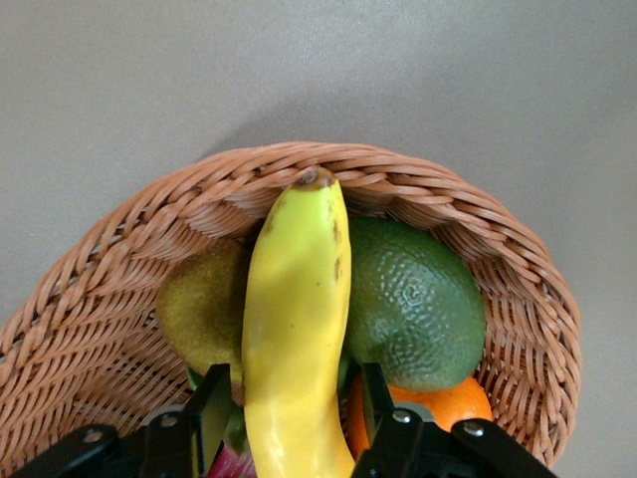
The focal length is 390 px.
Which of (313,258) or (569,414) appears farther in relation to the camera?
(569,414)

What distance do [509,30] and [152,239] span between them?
194mm

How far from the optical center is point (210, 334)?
6.23 inches

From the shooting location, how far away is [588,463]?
277mm

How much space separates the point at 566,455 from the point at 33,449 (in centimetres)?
34.2

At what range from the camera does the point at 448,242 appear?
0.167 metres

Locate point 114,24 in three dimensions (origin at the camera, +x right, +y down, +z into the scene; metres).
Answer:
(-0.096, -0.101, 0.178)

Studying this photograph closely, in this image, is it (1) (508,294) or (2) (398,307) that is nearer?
(2) (398,307)

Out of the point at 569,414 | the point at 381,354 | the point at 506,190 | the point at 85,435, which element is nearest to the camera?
the point at 85,435

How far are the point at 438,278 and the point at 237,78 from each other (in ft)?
0.438

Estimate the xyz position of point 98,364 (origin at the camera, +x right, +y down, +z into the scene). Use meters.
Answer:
(-0.121, 0.067, 0.207)

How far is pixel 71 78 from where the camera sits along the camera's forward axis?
183 mm

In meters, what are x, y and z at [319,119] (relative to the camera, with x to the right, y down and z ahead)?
(-0.001, -0.062, 0.195)

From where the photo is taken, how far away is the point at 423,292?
0.145 metres

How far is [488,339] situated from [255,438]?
0.419 feet

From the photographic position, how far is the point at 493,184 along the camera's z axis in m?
0.211

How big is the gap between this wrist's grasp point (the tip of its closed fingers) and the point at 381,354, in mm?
40

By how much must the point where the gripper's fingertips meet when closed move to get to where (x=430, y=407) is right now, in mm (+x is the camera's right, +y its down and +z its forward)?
(61, 16, 10)

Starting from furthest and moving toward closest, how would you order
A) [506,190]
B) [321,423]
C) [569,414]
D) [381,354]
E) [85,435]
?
[506,190]
[569,414]
[381,354]
[321,423]
[85,435]

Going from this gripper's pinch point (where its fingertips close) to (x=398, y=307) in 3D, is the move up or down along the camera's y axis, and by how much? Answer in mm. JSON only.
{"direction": "up", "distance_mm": 35}

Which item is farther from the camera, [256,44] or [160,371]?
[160,371]

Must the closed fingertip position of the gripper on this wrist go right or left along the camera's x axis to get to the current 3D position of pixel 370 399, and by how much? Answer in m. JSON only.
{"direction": "right", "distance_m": 0.027}

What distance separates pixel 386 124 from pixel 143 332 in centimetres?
17.3

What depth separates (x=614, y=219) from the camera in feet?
0.731

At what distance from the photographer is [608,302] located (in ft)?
0.783

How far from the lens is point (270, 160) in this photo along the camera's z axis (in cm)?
13.3

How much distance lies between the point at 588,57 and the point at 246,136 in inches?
7.09
